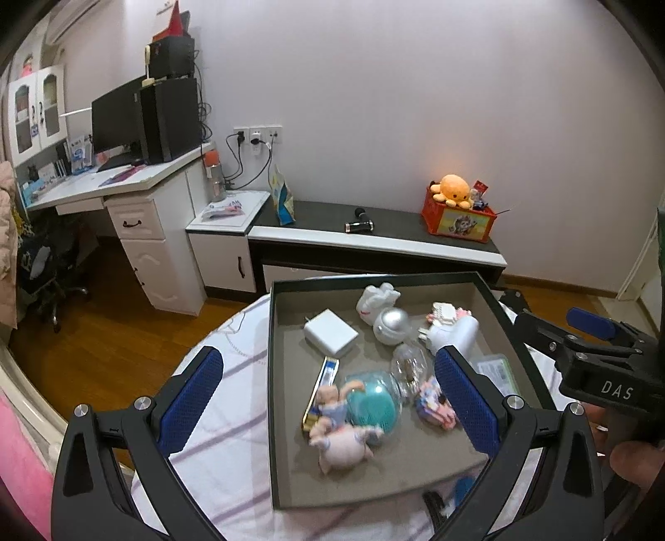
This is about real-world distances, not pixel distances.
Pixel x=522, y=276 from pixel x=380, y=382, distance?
distance from pixel x=522, y=276 to pixel x=380, y=382 is roughly 181.2cm

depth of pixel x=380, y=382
From the lens, pixel x=380, y=382 is about 22.0cm away.

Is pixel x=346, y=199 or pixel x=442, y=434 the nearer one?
Of the two, pixel x=346, y=199 and pixel x=442, y=434, the one nearest the camera is pixel x=442, y=434.

